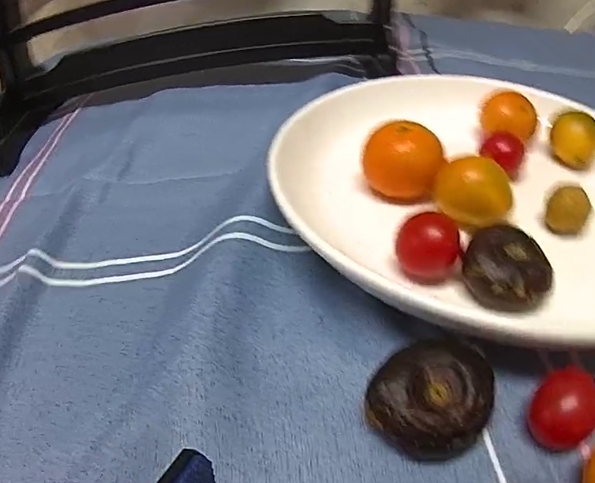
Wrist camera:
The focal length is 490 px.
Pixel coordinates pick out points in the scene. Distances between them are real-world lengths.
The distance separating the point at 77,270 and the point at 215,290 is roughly 9.0 cm.
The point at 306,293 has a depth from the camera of 21.7 cm.
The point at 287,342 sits 19.6 cm from the camera.
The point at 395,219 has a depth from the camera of 24.8 cm.
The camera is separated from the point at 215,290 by 21.5 cm.
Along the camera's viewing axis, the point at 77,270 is 24.6 cm out.
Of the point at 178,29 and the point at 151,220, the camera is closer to the point at 151,220.
